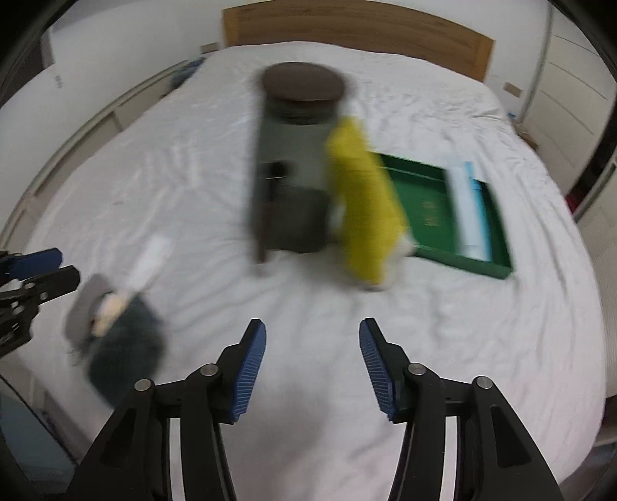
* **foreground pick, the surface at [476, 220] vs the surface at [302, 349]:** The surface at [302, 349]
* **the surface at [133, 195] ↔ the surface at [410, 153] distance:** 25.3 in
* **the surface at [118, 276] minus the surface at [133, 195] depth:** -3.7 in
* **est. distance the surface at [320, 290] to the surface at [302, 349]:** 3.1 in
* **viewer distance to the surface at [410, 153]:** 20.5 in
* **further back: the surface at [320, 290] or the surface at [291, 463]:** The surface at [320, 290]
